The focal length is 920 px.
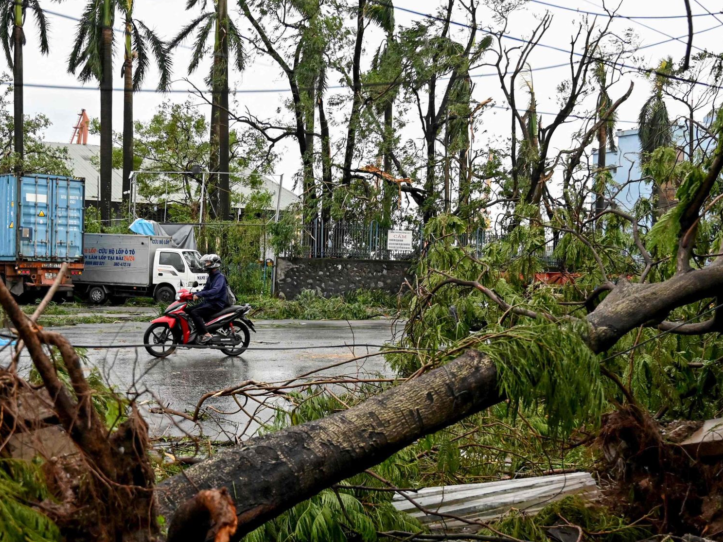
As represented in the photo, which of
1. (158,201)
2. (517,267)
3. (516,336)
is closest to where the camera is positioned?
(516,336)

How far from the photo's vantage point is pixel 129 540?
9.24 ft

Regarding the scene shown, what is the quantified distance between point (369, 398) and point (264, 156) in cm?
2402

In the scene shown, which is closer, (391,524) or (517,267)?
(391,524)

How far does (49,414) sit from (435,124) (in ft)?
79.9

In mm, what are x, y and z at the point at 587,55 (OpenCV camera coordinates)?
(5225, -4991, 21962)

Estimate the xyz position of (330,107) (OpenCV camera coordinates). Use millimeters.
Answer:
(-916, -4703, 26798)

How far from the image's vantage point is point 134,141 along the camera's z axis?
44.5 metres

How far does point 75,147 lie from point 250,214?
28.4 m

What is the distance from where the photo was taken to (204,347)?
12.9m

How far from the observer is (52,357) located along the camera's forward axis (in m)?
2.89

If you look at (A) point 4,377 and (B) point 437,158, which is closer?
(A) point 4,377

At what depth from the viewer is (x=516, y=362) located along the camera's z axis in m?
4.47

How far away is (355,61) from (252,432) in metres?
20.2

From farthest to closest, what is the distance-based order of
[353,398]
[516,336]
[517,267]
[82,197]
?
[82,197], [517,267], [353,398], [516,336]

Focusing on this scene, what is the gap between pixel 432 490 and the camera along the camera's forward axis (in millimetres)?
5805

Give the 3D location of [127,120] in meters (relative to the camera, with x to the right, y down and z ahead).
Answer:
(-8.36, -5.35, 32.63)

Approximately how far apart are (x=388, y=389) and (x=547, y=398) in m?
0.80

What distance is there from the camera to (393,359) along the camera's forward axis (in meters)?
6.47

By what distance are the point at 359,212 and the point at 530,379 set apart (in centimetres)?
2186

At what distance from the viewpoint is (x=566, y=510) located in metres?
5.76

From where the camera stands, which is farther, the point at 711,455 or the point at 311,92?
the point at 311,92

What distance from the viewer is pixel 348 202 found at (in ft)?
85.3
